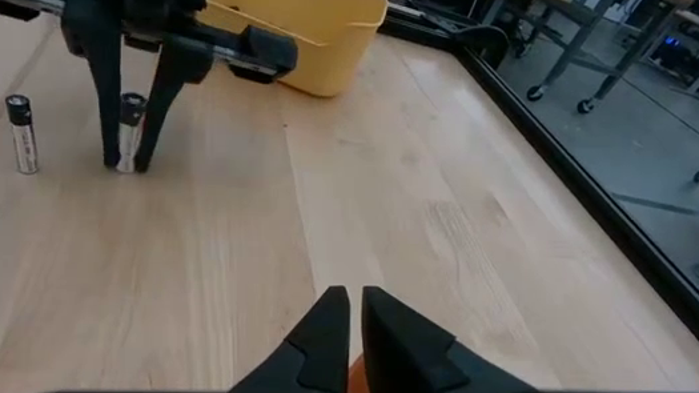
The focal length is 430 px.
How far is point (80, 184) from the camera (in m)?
0.239
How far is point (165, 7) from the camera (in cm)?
21.5
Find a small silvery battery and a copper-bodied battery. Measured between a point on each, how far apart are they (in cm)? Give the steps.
Small silvery battery: at (132, 111), depth ~ 23.2 cm
Copper-bodied battery: at (20, 113), depth ~ 20.8 cm
Offset in the image plane ~ 4.5 cm
Depth offset = 23.2 - 20.8 = 2.4 cm
Distance = sqrt(offset in the image plane**2 + depth offset**2) = sqrt(4.5**2 + 2.4**2) = 5.1 cm
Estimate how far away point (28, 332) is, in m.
0.174
